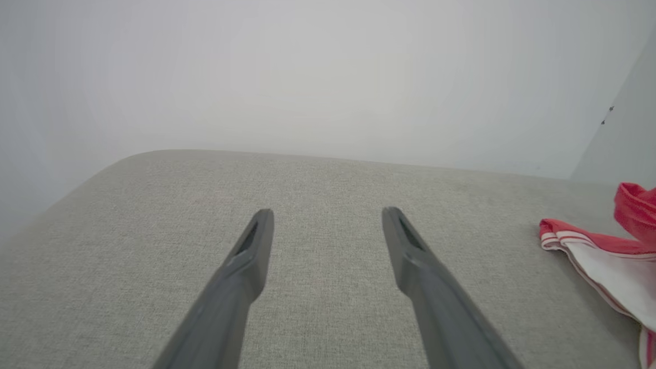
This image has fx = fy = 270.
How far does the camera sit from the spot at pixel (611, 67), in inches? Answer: It's about 22.3 inches away.
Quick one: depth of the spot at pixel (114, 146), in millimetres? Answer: The spot at pixel (114, 146) sits about 649 millimetres away.
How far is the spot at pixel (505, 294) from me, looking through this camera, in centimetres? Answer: It's about 25.3 centimetres away.
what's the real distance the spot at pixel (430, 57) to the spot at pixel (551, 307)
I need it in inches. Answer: Roughly 19.1 inches.
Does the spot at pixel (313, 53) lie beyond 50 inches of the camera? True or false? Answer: False
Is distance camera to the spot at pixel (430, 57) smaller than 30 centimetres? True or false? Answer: False
